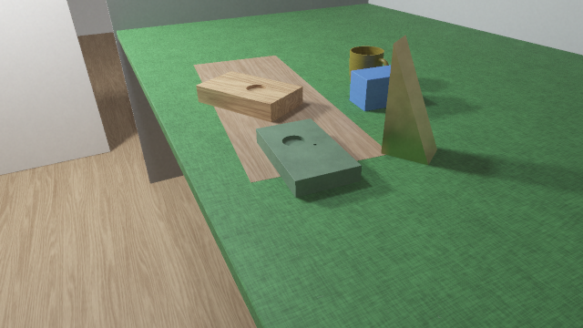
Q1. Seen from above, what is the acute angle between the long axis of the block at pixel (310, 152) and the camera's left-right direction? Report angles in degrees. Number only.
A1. 68

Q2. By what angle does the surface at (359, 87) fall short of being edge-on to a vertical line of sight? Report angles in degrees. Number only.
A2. 0

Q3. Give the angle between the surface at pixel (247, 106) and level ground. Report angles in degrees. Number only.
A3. 90

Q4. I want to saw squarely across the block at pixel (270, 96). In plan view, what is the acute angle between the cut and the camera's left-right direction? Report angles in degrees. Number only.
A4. 55

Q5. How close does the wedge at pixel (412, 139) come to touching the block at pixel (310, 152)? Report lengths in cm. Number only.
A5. 7.5

